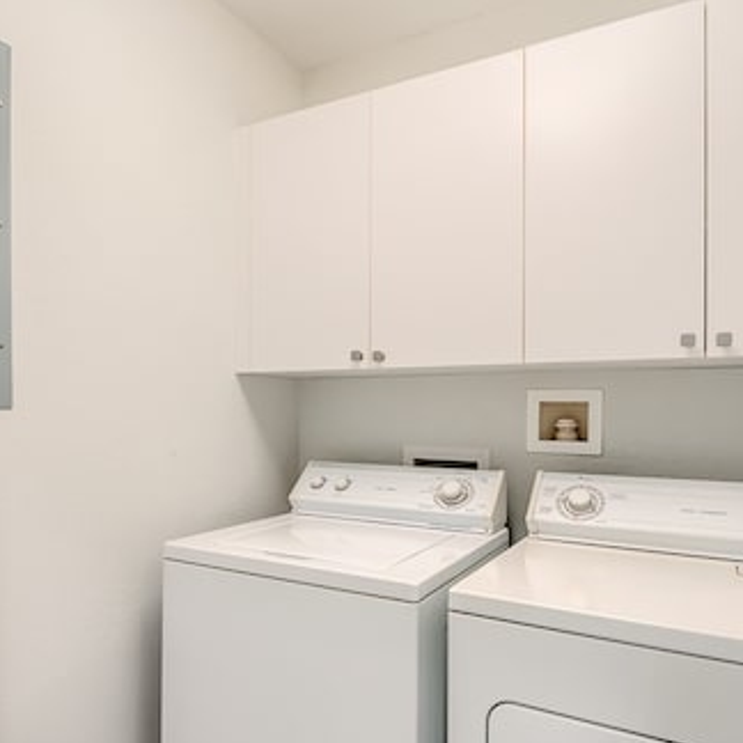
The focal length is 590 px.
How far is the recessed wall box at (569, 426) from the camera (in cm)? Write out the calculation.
Endpoints: (526, 422), (603, 422)
True span ≈ 22.8 cm
Apparent span = 603 - 526 = 77 px
Distance = focal length * true span / apparent span = 590 * 22.8 / 77 = 174.7 cm
